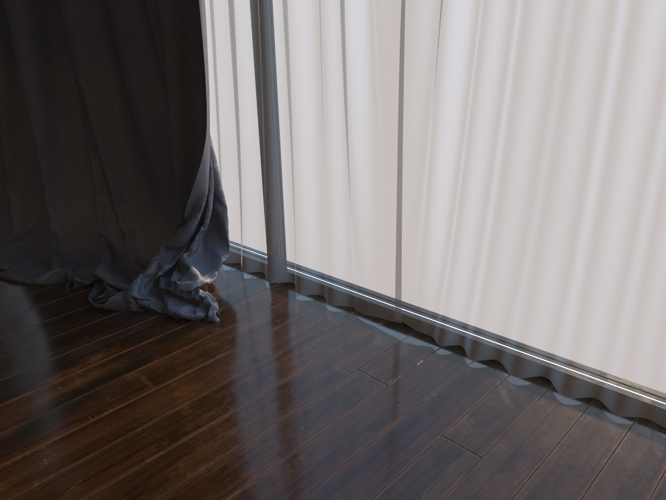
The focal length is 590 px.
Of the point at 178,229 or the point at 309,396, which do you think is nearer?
the point at 309,396

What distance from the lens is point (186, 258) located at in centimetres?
239

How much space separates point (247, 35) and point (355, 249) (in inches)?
33.6

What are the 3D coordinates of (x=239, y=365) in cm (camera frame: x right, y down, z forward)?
(-30, 38, 198)

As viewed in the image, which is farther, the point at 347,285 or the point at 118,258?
the point at 118,258

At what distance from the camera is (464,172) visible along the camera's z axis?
1.73 meters

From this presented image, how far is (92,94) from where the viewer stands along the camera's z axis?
8.27 ft

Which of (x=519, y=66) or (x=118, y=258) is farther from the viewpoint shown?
(x=118, y=258)

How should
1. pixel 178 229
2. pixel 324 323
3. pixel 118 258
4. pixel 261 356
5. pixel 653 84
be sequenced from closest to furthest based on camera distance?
pixel 653 84 → pixel 261 356 → pixel 324 323 → pixel 178 229 → pixel 118 258

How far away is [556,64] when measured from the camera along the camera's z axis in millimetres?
1484

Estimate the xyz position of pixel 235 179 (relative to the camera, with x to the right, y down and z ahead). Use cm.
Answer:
(-40, -29, 249)

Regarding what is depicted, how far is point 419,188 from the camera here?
1.90m

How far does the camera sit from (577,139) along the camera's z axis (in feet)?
4.96

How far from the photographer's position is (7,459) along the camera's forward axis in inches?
64.5

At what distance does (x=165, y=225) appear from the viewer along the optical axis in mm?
2617

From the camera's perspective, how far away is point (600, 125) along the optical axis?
4.79ft

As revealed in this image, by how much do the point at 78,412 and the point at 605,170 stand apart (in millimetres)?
1610

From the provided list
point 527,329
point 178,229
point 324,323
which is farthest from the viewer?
point 178,229

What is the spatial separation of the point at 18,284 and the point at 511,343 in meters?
1.97

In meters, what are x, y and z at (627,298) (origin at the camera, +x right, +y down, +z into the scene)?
(0.81, 0.13, 1.56)

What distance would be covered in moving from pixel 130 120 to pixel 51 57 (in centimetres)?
45

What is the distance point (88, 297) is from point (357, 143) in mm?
1260

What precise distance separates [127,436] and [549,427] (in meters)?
1.18
